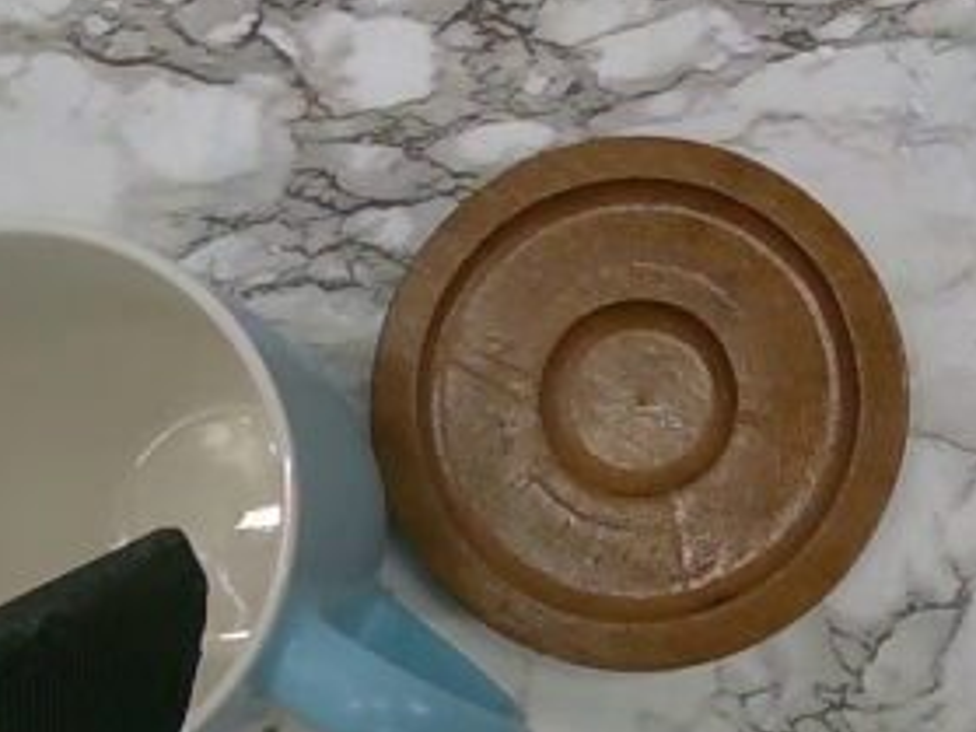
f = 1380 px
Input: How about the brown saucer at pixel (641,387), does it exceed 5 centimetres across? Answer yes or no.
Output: Yes
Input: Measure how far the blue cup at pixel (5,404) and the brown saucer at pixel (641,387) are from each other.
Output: Around 11.9 centimetres
